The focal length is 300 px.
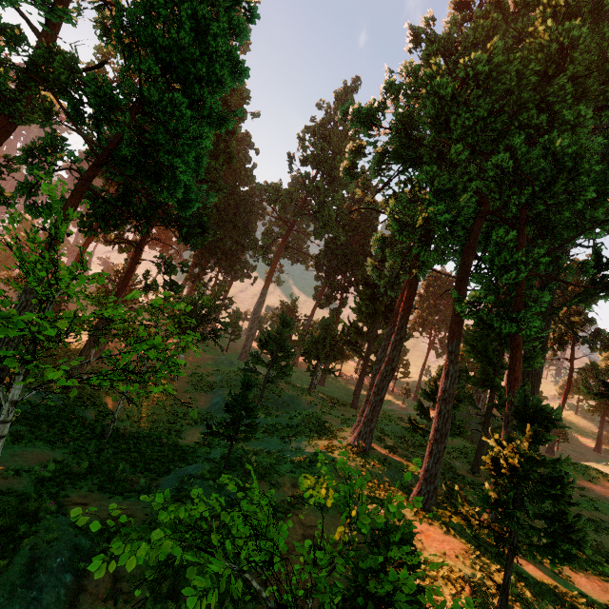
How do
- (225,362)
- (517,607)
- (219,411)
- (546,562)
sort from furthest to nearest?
(225,362) → (219,411) → (546,562) → (517,607)

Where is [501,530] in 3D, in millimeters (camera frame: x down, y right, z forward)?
(7335, 6408, 9883)

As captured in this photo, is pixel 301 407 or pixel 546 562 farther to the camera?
pixel 301 407

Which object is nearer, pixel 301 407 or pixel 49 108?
pixel 49 108

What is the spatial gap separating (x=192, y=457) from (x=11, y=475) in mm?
7452

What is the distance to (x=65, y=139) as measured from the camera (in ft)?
54.1

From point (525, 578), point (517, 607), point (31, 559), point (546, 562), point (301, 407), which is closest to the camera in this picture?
point (31, 559)

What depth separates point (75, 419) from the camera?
637 inches

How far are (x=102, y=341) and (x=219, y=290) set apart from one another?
44.7m

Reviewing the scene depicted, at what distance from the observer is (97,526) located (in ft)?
10.3

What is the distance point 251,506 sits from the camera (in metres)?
3.58

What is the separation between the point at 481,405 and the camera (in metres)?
34.4

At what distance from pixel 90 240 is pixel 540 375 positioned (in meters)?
44.6

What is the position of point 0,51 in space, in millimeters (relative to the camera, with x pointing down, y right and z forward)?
(-9587, -11537, 11555)

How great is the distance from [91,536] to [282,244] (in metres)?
39.8

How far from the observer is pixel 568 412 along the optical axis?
57.6m

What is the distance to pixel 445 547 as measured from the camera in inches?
438

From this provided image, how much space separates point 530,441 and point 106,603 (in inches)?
443

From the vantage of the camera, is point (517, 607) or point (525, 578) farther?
point (525, 578)

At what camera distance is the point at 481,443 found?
63.8 ft

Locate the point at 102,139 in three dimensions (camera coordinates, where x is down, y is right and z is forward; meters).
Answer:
(-8.84, -10.83, 16.31)

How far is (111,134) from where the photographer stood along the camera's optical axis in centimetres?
1758

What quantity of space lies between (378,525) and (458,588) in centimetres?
880
